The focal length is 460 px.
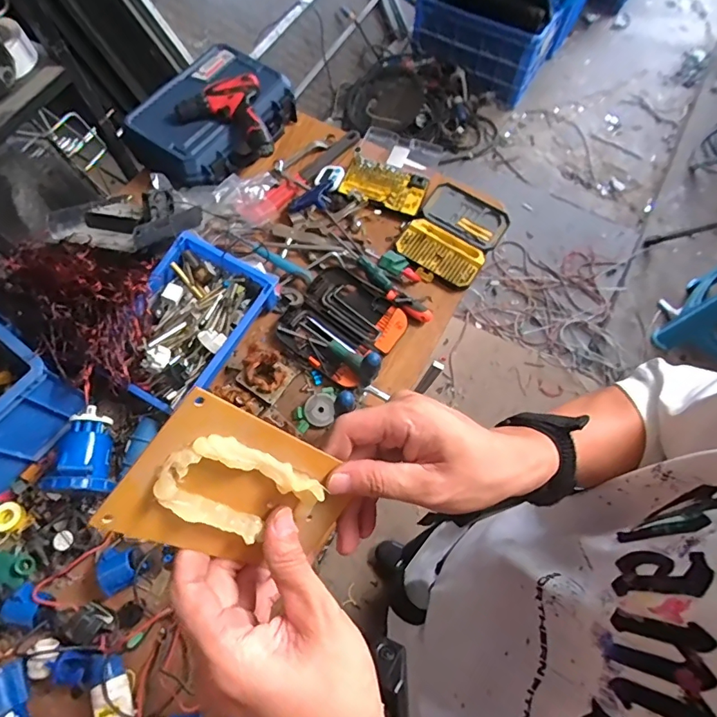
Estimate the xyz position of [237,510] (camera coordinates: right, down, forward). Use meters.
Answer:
(-0.062, 0.077, 0.234)

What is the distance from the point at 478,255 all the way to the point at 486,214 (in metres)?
0.116

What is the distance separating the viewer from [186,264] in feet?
2.972

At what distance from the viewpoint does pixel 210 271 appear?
2.929ft

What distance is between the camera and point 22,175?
1.210 m

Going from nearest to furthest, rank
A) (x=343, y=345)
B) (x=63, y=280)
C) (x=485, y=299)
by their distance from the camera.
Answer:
(x=63, y=280)
(x=343, y=345)
(x=485, y=299)

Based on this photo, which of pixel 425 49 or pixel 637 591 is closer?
pixel 637 591

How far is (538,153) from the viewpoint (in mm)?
2387

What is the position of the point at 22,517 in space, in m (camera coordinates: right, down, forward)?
(-0.568, 0.269, 0.776)

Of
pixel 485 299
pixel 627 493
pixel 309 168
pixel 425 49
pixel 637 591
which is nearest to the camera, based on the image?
pixel 637 591

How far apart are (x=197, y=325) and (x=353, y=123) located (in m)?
1.813

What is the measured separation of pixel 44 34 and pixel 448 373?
1.425 m

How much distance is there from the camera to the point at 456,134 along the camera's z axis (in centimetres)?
227.3

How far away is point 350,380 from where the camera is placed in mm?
879

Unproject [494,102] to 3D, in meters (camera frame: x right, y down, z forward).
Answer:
(0.717, -1.350, 2.416)

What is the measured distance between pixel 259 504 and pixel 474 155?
2.368 m

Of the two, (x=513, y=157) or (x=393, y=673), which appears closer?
(x=393, y=673)

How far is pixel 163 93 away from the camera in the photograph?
1028mm

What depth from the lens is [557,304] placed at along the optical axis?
75.76 inches

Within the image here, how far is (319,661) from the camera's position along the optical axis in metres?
0.207

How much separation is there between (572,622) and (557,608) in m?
0.014

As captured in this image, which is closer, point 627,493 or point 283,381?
point 627,493

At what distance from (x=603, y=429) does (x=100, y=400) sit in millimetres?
839
